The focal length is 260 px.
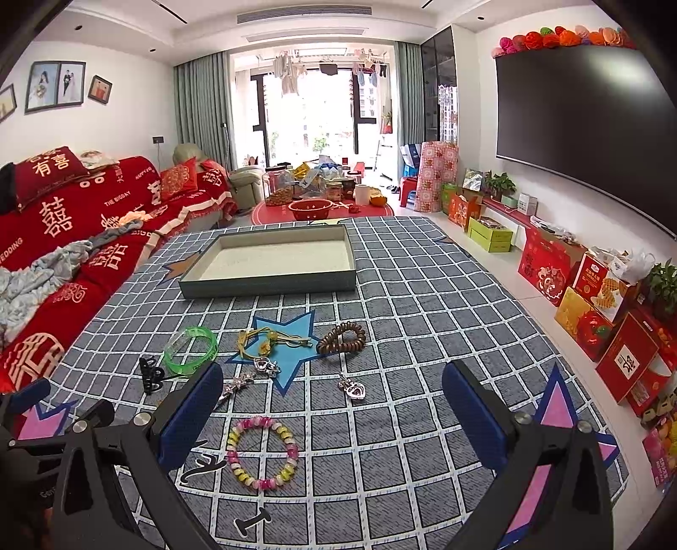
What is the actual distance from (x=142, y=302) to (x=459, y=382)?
1.675ft

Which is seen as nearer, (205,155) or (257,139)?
(205,155)

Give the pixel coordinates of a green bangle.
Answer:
[191,348]

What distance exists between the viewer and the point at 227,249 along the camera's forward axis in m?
0.56

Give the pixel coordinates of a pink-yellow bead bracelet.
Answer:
(262, 452)

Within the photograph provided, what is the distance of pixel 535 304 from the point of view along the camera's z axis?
120.6 centimetres

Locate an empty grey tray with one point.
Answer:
[271,284]

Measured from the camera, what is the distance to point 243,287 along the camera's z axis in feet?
1.26

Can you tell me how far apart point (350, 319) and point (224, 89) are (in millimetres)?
3708

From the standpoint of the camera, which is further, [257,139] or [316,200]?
[257,139]

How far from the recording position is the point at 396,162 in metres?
3.27

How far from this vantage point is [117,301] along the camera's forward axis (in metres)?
0.40

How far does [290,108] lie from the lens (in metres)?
3.81

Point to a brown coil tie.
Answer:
(342,337)

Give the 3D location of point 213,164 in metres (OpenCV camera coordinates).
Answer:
(-1.347, -1.419, 2.498)

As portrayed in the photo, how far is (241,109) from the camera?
323.0 cm

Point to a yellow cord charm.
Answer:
(271,341)

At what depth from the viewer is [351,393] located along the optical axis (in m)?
0.24

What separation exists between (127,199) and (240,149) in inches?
90.94

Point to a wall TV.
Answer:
(584, 127)

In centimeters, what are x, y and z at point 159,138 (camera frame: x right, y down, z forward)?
(-208.8, -182.6, 224.6)

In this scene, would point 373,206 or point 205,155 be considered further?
point 205,155

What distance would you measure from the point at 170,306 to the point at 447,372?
42.9 centimetres
